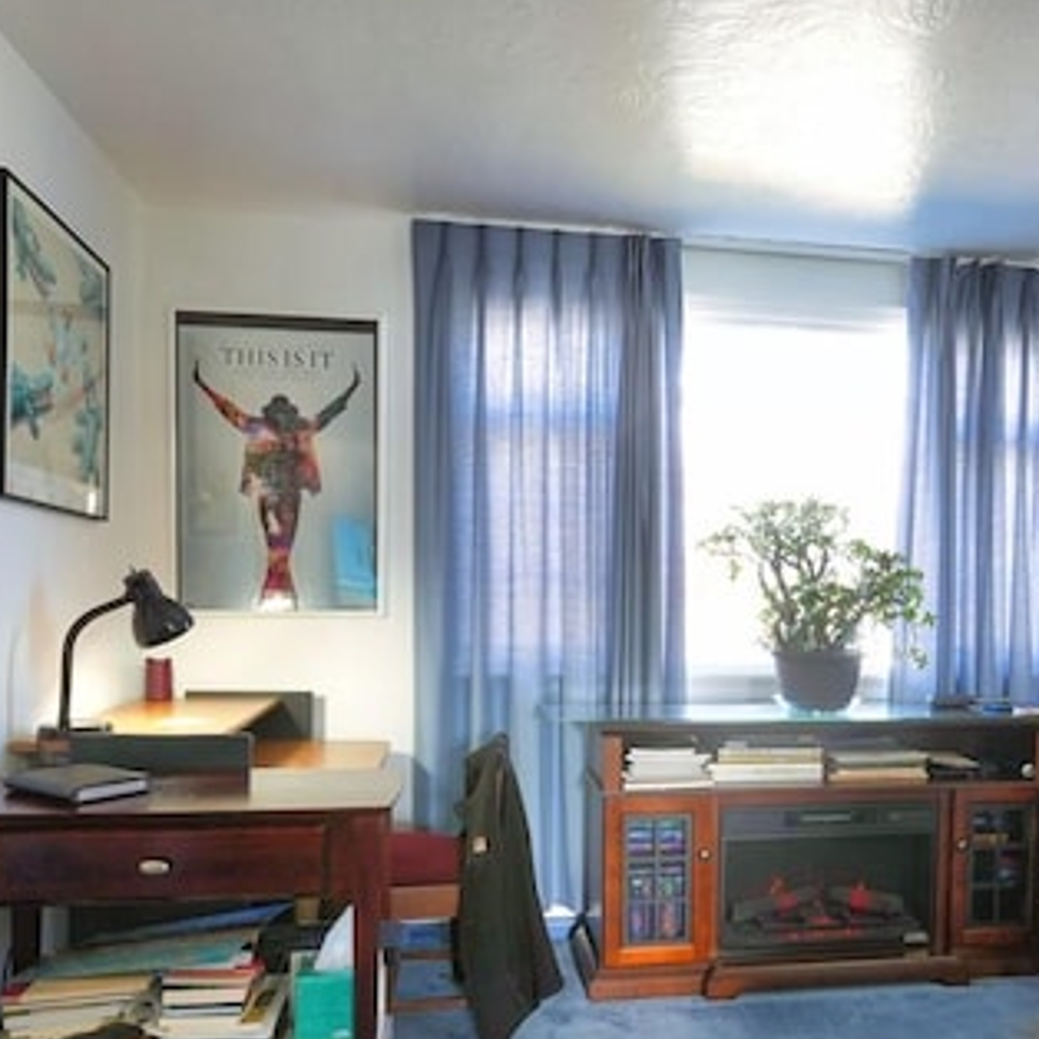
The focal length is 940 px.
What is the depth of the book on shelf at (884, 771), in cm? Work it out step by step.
Edge pixels: (829, 777), (928, 771)
Real size ≈ 30.2 cm
Size in pixels = √((928 - 829)² + (777 - 771)²) = 99 px
Distance = focal length · real size / size in pixels = 940 · 30.2 / 99 = 286.7 cm
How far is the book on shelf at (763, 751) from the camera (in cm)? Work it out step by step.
Edge pixels: (714, 752), (824, 752)
Real size ≈ 33.0 cm
Size in pixels = 824 - 714 = 110 px
Distance = focal length · real size / size in pixels = 940 · 33.0 / 110 = 282.0 cm
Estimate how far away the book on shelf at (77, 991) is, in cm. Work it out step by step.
Edge pixels: (0, 997), (153, 983)
Real size ≈ 29.4 cm
Size in pixels = √((153 - 0)² + (997 - 983)²) = 154 px
Distance = focal length · real size / size in pixels = 940 · 29.4 / 154 = 179.5 cm
